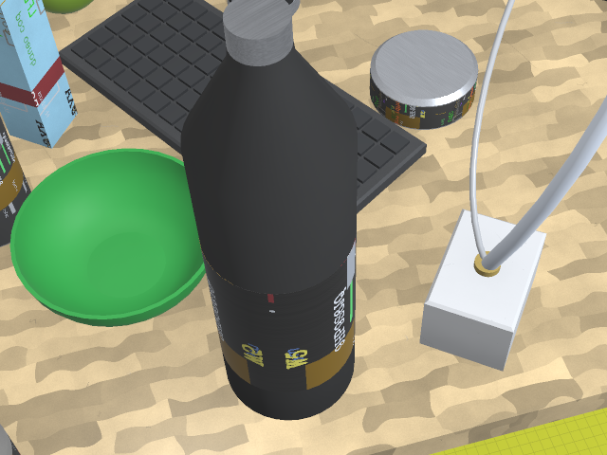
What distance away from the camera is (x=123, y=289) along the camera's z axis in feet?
2.357

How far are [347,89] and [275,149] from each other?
38.5 cm

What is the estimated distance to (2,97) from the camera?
77.4 cm

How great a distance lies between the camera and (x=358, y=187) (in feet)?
2.467

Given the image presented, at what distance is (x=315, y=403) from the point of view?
0.647 metres

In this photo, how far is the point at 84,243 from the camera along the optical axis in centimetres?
74.3

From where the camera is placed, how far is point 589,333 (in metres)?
0.690

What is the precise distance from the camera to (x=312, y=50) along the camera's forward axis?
86.1 centimetres

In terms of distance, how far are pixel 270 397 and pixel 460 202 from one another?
0.225 metres

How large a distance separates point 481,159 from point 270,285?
311mm

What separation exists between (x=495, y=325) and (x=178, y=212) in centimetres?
25.1

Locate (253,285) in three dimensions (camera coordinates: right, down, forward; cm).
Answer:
(-2.6, 3.1, 53.0)

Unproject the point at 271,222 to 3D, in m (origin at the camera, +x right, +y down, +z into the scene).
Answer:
(-0.015, -0.003, 0.482)

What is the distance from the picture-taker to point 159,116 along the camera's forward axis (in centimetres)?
80.2

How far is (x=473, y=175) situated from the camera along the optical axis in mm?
651

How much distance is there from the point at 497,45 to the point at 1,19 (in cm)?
34.1

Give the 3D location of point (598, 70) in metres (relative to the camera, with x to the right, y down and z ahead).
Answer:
(0.243, -0.129, 0.834)
